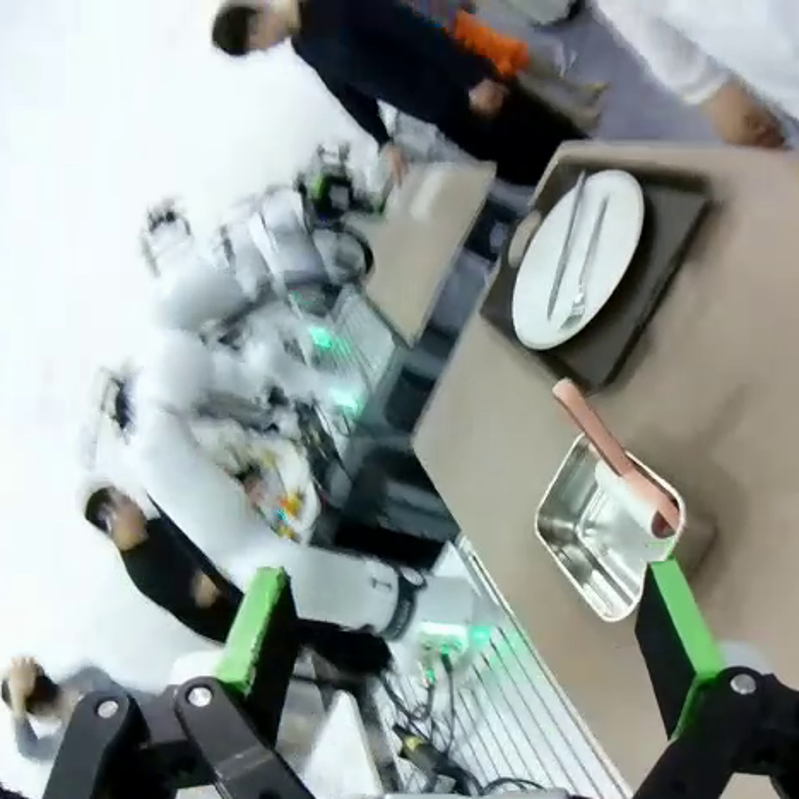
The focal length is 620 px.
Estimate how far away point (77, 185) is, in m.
3.88
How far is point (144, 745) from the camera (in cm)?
9.0
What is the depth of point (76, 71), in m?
3.49
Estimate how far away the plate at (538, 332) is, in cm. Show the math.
Real size ≈ 26.9 cm
Opposite edges: (523, 344), (629, 175)
Apparent size = sqrt((629 - 523)^2 + (344 - 175)^2) = 199 px
Depth = focal length * real size / apparent size = 620 * 26.9 / 199 = 83.8 cm
